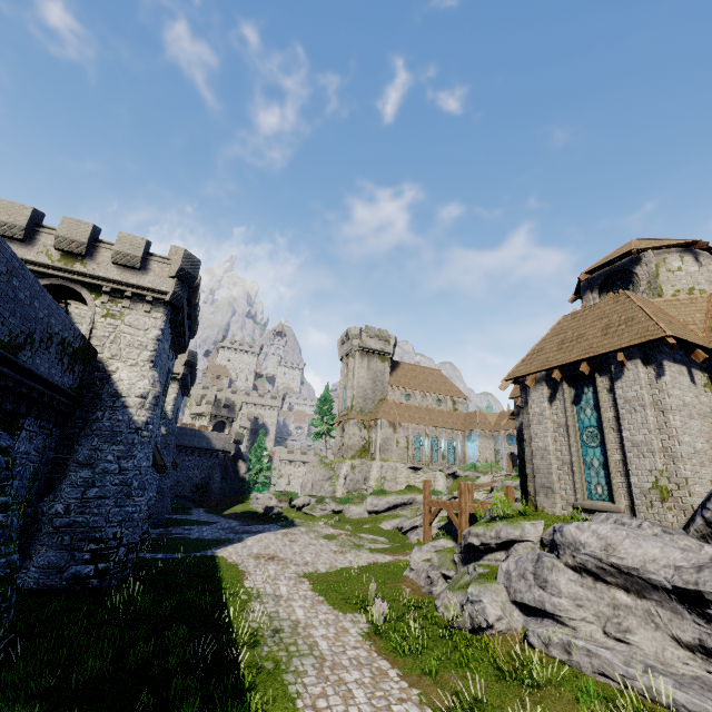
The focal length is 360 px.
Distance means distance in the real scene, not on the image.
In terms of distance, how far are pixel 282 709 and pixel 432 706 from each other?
136 inches

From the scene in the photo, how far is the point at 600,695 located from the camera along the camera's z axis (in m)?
8.34

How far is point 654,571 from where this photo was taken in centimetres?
884

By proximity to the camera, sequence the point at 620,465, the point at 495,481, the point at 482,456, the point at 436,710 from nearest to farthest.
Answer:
the point at 436,710 < the point at 620,465 < the point at 495,481 < the point at 482,456

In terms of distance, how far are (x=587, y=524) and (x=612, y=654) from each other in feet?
10.0

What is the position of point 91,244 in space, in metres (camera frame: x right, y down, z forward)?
(-14.03, -5.94, 18.91)

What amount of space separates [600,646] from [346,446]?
43277mm

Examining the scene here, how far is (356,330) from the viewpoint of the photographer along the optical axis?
182 feet

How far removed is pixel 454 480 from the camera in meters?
47.2

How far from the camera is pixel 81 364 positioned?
53.1ft

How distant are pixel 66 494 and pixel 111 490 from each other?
169 cm

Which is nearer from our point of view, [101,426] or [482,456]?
[101,426]

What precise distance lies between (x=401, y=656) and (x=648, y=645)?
6337 mm

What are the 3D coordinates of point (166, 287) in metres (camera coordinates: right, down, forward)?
(-10.60, -3.82, 19.89)

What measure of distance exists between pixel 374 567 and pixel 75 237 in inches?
949

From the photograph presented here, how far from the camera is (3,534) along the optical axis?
10.1m

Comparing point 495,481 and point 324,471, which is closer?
point 495,481

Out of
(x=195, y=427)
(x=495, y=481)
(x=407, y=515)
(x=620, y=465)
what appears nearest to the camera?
(x=620, y=465)

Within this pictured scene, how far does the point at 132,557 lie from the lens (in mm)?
16828

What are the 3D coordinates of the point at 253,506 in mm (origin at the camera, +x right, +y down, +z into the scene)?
(-12927, 18936, 44719)

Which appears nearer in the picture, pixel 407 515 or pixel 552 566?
pixel 552 566

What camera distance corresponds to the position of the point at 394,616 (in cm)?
1343

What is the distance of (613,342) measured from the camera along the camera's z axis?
13.3 m
